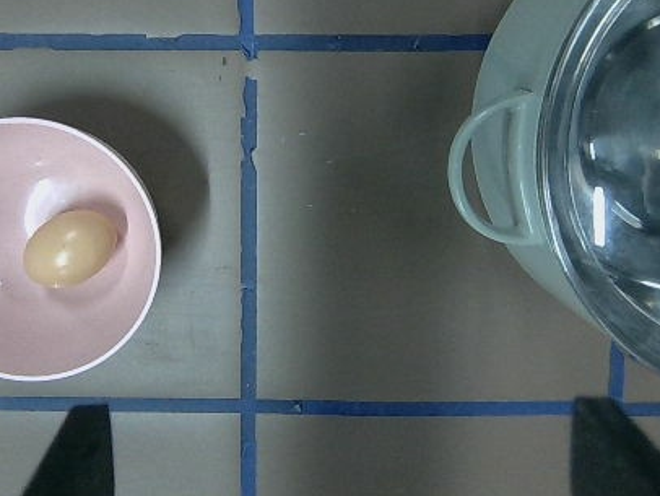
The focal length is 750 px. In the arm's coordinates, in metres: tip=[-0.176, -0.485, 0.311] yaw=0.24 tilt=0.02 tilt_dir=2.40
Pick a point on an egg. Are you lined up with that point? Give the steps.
Egg: at (69, 249)
Going straight down, the gripper lands at: (306, 192)
Error right in the image ~ -0.142 m
Error up in the image ~ -0.026 m
Image right, in the arm's axes = (cos(yaw), sin(yaw)) = (cos(0.24), sin(0.24)) = (0.971, 0.238)
Image up, in the arm's axes = (-sin(yaw), cos(yaw)) = (-0.238, 0.971)
Move = error right * image right + error up * image up = -0.142 * (0.971, 0.238) + (-0.026) * (-0.238, 0.971) = (-0.132, -0.059) m
Target = tip + move = (-0.176, -0.485) + (-0.132, -0.059) = (-0.308, -0.544) m
Length of the move = sqrt((-0.132)**2 + (-0.059)**2) = 0.145 m
Lined up (within 0.02 m)? 0.145 >= 0.02, so no
